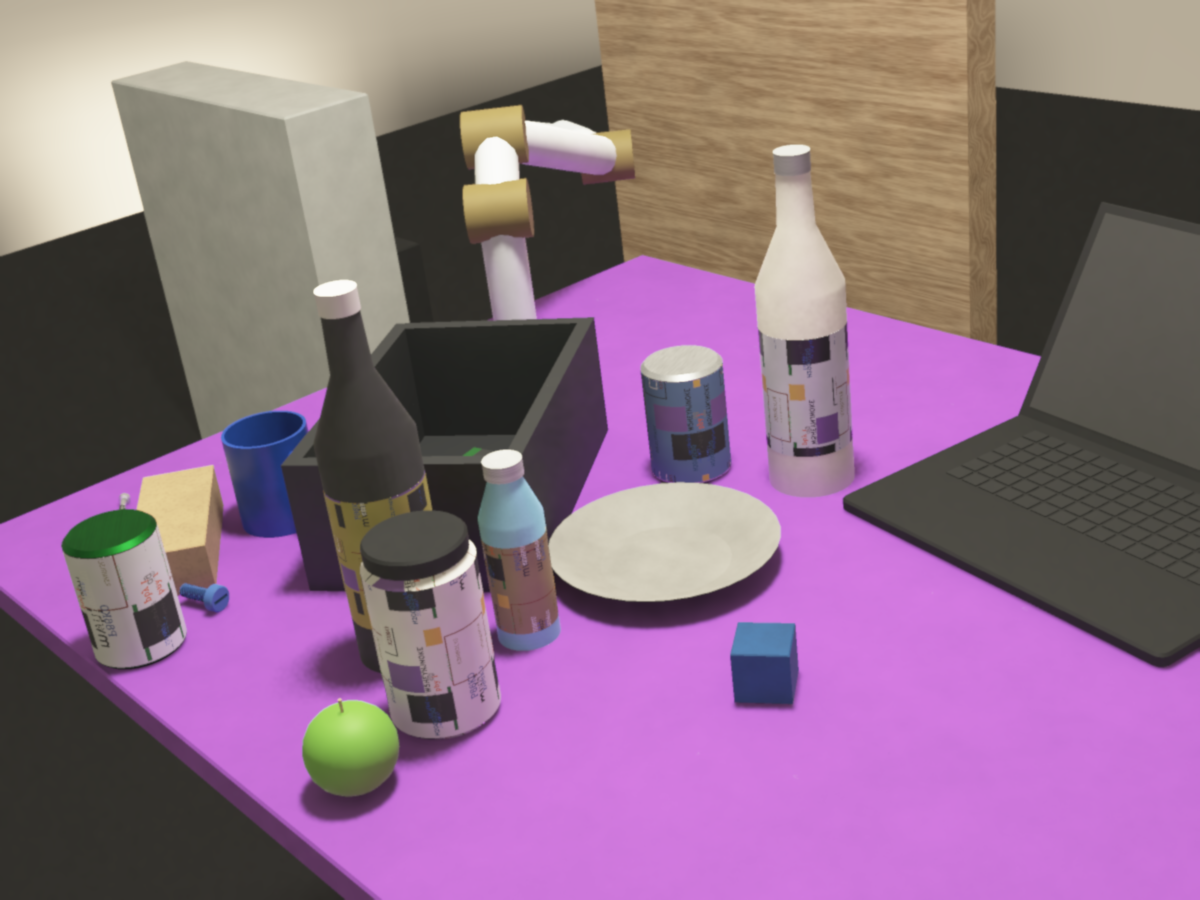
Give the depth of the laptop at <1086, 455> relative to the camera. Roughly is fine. About 1.3 m from the camera.
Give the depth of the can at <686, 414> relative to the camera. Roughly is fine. About 1.4 m from the camera.
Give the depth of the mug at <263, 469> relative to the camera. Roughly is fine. About 1.4 m from the camera.
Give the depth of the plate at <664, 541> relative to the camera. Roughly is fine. About 1.3 m from the camera.
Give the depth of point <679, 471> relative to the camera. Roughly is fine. About 1.4 m from the camera.
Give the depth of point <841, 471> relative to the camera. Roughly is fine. About 1.4 m from the camera.
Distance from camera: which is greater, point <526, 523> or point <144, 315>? The farther one is point <144, 315>.
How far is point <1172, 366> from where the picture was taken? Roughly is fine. Depth: 1.3 m.
